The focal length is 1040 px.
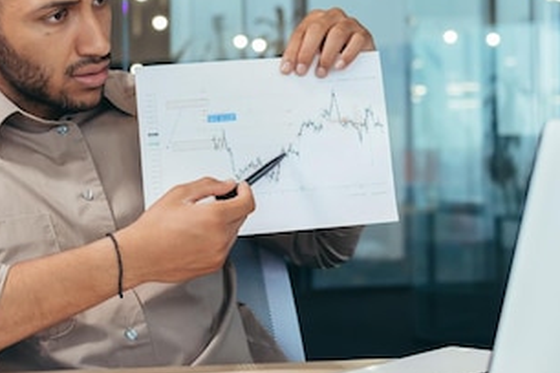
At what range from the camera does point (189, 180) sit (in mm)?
1495

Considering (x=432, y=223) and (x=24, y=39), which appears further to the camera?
(x=432, y=223)

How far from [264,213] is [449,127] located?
338 centimetres

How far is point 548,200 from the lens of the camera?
772mm

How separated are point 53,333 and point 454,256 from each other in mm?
3538

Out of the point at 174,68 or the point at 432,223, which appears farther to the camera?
the point at 432,223

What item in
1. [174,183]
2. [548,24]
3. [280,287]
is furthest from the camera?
[548,24]

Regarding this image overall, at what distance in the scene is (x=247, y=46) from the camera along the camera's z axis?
4.63 meters

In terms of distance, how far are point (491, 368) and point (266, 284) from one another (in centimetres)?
100

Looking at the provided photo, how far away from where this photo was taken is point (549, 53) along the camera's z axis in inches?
184

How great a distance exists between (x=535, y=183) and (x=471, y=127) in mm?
4076

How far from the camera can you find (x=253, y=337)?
174cm

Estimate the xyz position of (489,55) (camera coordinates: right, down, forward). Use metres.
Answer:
(0.96, -0.60, 4.73)

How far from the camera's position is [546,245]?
0.79 m

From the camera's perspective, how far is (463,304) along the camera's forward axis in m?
4.86

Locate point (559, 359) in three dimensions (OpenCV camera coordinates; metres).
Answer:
(0.23, 0.14, 0.88)

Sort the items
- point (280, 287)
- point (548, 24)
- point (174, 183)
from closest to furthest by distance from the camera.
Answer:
point (174, 183) → point (280, 287) → point (548, 24)

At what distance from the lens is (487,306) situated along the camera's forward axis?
4838mm

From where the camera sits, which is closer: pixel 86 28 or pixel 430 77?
pixel 86 28

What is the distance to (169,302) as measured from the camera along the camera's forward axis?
162 centimetres

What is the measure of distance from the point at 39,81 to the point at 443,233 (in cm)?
343

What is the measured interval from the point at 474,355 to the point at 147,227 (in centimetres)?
44

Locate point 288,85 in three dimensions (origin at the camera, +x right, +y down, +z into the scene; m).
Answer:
(0.01, -0.15, 1.52)
